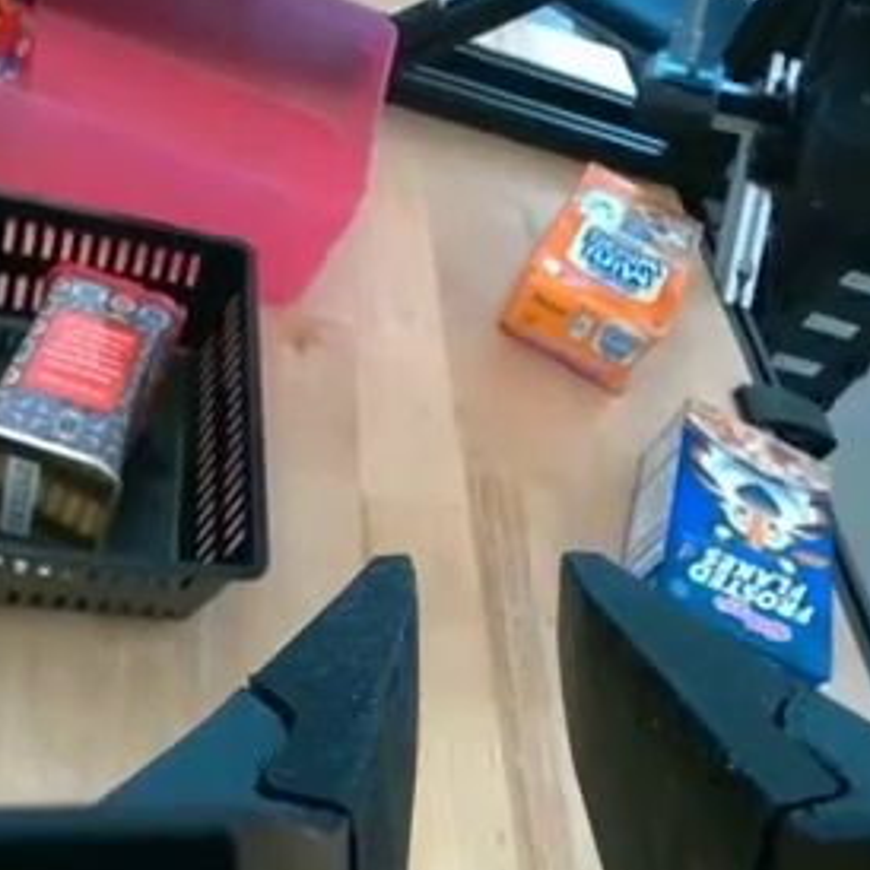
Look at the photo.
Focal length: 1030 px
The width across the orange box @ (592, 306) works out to 0.072 metres.
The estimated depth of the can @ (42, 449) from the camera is 0.291 metres.
